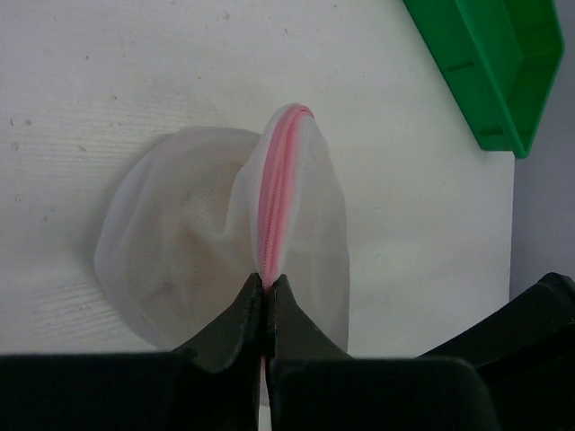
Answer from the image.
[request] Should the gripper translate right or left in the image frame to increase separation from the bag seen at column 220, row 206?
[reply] right
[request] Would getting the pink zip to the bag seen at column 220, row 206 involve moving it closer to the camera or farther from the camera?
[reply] farther
